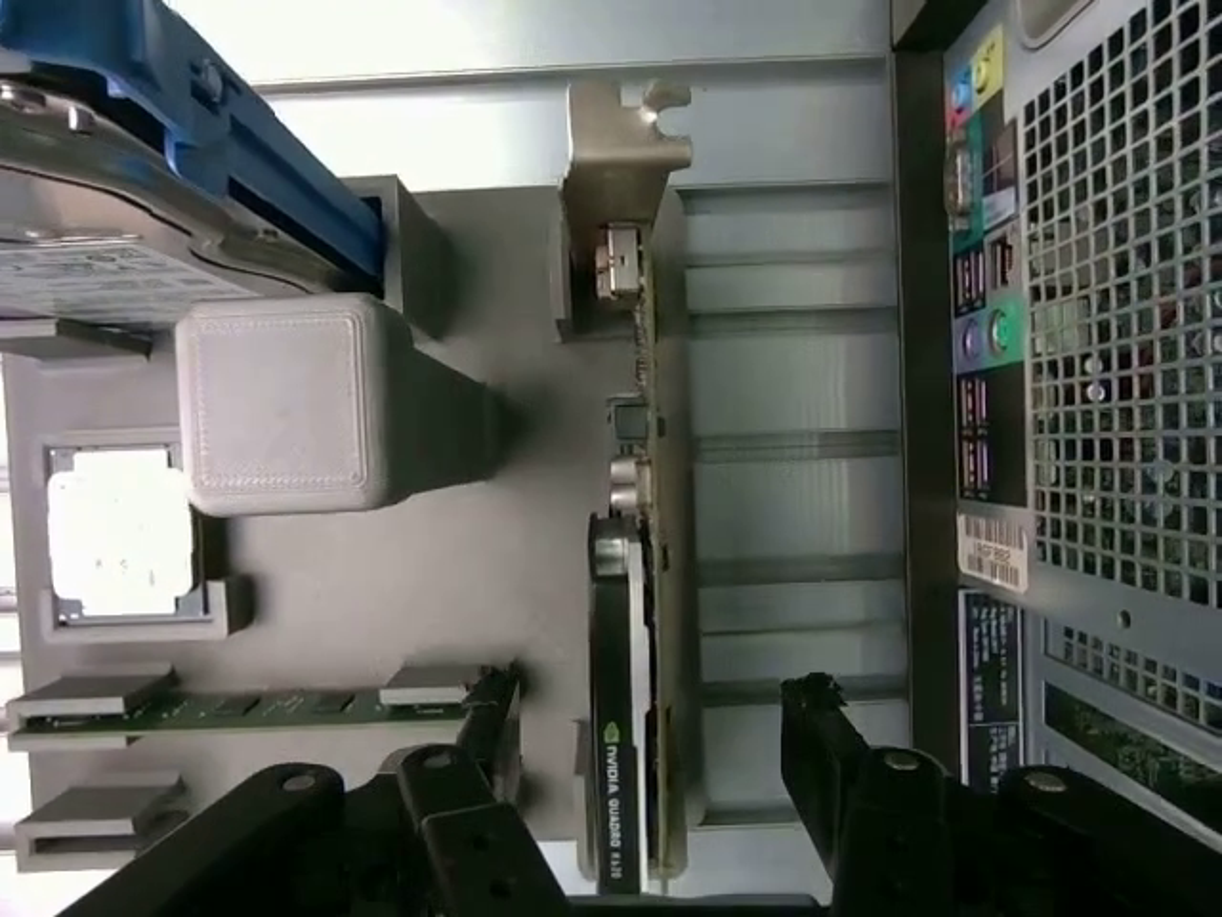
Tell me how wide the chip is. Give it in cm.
4.7 centimetres

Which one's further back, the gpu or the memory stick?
the memory stick

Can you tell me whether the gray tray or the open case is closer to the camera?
the open case

